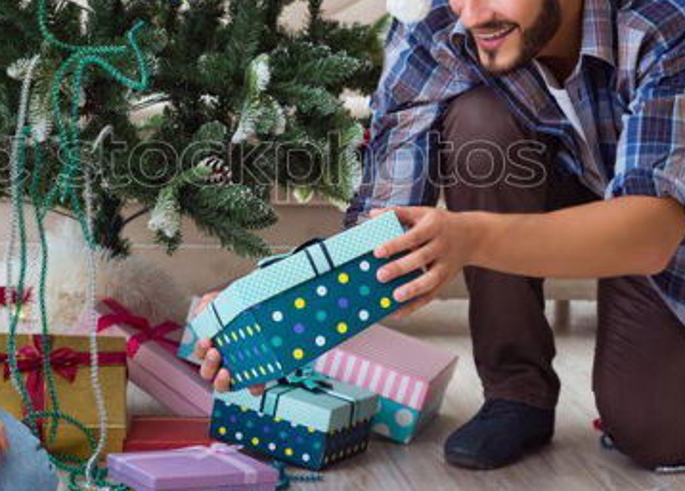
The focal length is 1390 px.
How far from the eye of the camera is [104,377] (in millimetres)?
1840

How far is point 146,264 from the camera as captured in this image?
2238 millimetres

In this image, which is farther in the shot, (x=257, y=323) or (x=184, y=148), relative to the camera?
(x=184, y=148)

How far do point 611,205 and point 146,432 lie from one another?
0.73 m

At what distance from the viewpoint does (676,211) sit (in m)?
1.60

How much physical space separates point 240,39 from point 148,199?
0.29m

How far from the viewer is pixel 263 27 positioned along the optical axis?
6.80ft

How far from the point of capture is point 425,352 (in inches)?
80.7

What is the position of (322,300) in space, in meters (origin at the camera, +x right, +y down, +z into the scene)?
(-0.02, 0.06, 1.49)

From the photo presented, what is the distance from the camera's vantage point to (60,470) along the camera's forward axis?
1.76 metres

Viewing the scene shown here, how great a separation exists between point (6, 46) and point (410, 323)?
1.11m

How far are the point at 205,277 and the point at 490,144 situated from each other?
97 cm

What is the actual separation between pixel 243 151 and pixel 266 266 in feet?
2.08

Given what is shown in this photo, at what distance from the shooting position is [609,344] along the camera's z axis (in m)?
1.87

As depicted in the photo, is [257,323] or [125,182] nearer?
[257,323]

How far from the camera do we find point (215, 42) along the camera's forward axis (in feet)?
6.92

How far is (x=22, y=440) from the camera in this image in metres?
1.51

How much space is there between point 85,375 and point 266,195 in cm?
55

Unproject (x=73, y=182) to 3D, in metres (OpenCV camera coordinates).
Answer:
(-0.41, -0.09, 2.08)

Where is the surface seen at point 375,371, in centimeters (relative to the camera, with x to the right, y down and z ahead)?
(5, 18, 201)

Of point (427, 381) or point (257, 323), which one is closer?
point (257, 323)
